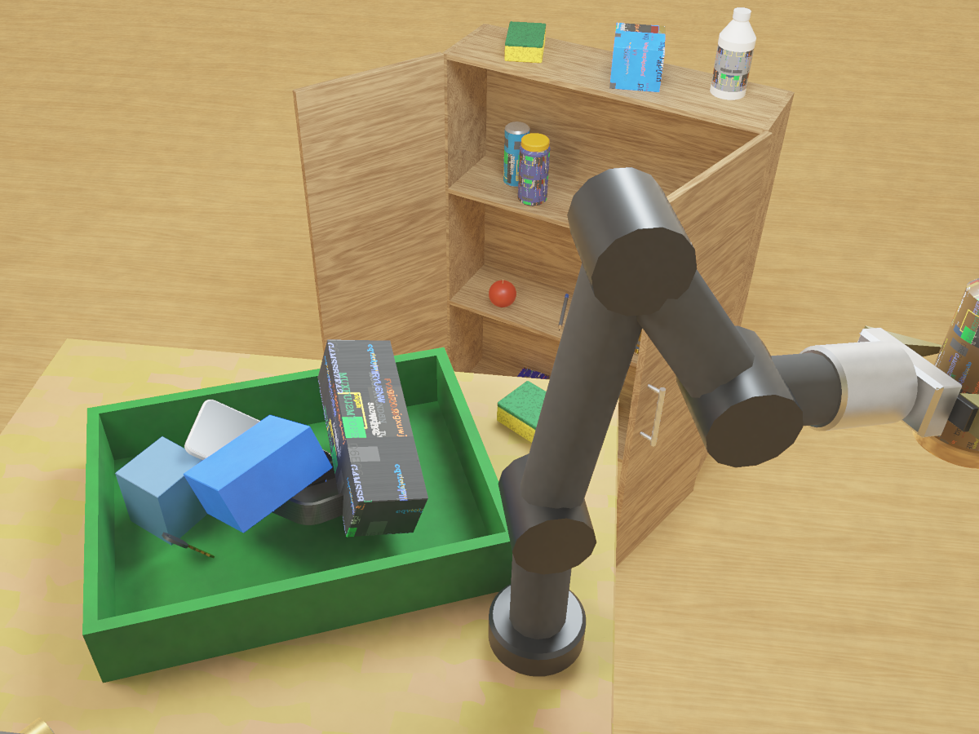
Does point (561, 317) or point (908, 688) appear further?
point (561, 317)

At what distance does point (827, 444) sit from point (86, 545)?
195.5 centimetres

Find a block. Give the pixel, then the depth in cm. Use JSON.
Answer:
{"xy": [161, 490], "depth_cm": 98.5}

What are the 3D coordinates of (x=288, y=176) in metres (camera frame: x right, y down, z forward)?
(-0.693, -0.656, 3.420)

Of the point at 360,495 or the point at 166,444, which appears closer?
the point at 360,495

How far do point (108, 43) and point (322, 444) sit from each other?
373.0cm

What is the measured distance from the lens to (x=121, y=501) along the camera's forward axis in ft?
3.52

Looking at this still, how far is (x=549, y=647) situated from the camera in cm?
90.5

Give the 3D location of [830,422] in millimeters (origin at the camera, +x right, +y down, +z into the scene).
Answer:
(250, 41, 730)

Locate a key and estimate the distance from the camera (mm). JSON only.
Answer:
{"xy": [183, 544], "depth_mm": 987}

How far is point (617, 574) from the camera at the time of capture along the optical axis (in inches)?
84.53

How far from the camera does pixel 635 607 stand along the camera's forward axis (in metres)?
2.08

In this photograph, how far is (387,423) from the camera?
100.6 centimetres

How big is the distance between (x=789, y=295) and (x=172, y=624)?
7.894 ft

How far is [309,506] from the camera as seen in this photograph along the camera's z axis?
96.2 centimetres

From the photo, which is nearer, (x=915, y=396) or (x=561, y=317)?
(x=915, y=396)

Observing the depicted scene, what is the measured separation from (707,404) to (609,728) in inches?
14.08

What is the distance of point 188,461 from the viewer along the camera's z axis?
1017 millimetres

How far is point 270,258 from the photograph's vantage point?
303.8cm
